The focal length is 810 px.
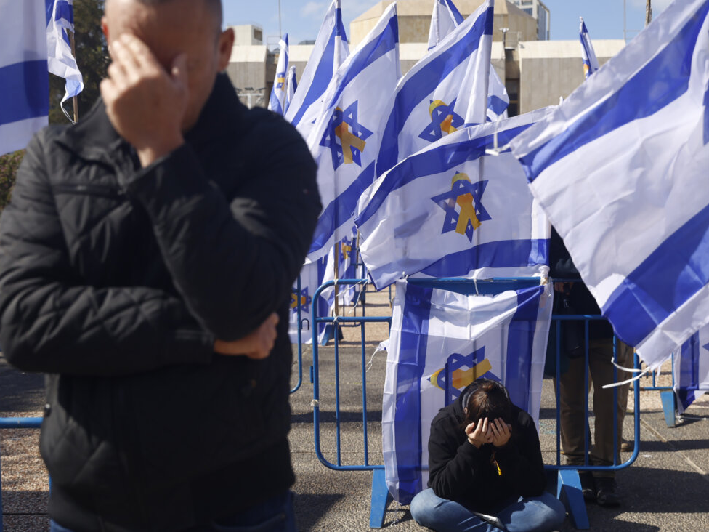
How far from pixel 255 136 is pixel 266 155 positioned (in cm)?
5

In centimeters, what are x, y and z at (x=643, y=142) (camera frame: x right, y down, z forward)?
(119, -51, 332)

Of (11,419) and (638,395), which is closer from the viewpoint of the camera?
(11,419)

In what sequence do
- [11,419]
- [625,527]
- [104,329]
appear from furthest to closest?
1. [625,527]
2. [11,419]
3. [104,329]

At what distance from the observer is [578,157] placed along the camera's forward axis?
11.0 ft

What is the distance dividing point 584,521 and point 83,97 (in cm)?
2652

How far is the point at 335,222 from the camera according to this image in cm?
705

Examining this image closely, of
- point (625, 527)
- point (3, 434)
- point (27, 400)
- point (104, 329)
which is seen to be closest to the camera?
point (104, 329)

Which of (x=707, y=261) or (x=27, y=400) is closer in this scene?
(x=707, y=261)

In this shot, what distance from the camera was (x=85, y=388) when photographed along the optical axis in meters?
1.41

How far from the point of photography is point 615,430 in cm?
460

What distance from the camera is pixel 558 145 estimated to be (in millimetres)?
3364

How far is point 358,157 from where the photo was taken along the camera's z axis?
708cm

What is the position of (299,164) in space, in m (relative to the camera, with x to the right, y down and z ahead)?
(-0.10, -0.18, 1.47)

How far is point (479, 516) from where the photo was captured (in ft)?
13.5

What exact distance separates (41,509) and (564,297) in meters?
3.33

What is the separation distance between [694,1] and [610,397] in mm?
2492

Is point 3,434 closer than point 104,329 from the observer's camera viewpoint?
No

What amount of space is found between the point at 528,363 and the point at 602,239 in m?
1.35

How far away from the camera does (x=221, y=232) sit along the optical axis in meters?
1.24

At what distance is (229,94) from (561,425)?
159 inches

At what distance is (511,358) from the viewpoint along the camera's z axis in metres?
4.52

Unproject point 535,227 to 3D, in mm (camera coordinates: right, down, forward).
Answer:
(1173, -252, 5225)
